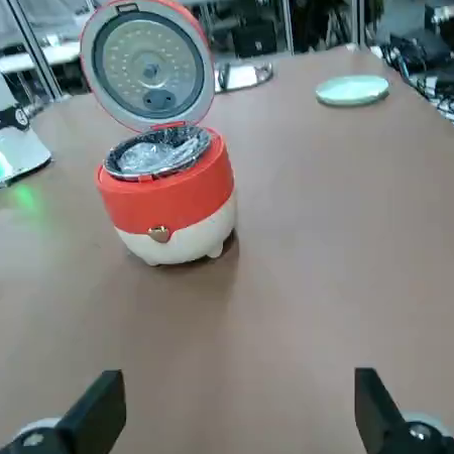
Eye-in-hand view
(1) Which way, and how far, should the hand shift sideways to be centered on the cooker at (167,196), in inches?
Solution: 4.2 in to the left
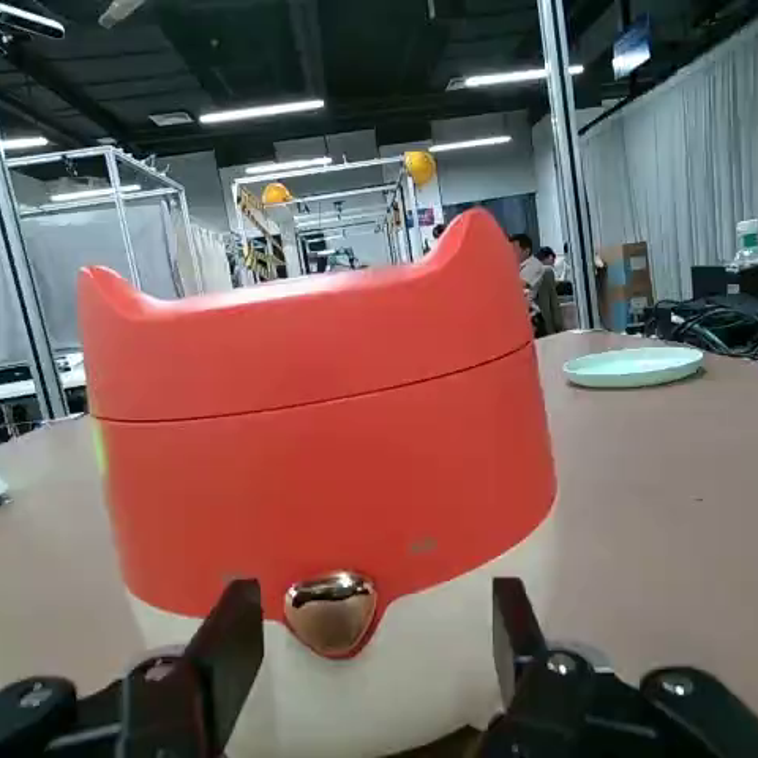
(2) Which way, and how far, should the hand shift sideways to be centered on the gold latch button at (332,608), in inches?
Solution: 0.6 in to the left
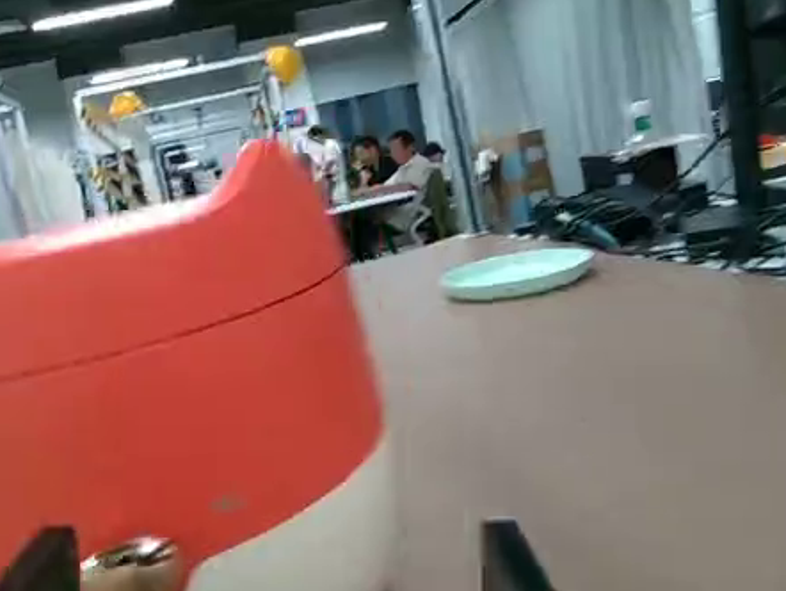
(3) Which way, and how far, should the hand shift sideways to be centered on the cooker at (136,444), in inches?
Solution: 1.7 in to the left
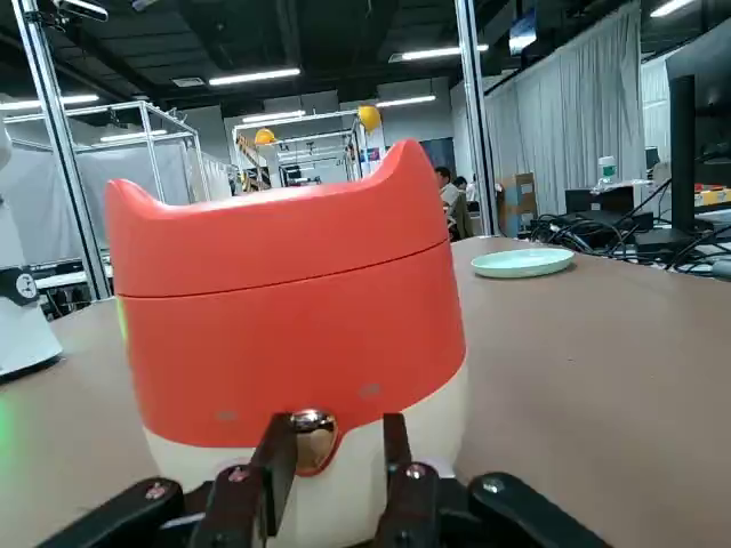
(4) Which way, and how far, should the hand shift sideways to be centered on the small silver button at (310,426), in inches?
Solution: 0.5 in to the left
